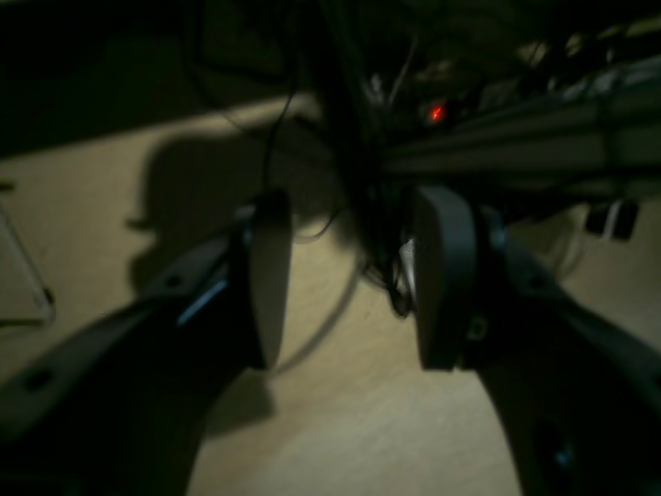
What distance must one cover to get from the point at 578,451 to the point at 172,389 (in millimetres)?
67

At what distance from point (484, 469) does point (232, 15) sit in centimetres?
118.5

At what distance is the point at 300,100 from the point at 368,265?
14.88 inches

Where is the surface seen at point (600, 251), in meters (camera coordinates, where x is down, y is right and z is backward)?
(0.008, 0.693, -1.030)

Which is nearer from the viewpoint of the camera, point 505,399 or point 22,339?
point 505,399

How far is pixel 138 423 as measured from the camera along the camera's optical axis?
68 millimetres

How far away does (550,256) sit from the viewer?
3.355 feet

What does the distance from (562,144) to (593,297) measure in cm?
98.4

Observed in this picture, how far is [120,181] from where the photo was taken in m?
0.862

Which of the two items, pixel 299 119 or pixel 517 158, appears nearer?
pixel 517 158

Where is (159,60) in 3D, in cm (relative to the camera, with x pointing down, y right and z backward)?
(-36.0, -32.6, -83.9)

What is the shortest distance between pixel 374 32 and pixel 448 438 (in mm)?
939

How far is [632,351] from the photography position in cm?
5.8

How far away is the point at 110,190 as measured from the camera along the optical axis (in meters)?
0.862

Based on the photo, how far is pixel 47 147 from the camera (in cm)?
84.1

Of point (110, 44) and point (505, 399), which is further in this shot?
point (110, 44)

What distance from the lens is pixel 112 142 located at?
85.1cm

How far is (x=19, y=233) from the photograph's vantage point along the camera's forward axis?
33.78 inches

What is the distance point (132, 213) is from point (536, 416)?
35.88 inches

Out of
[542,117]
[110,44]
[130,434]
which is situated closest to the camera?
[130,434]

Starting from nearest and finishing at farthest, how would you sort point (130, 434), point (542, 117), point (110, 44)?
point (130, 434) → point (542, 117) → point (110, 44)

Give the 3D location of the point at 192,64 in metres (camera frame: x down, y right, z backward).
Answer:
(-0.357, -0.265, -0.845)

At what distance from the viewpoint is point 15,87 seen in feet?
2.704
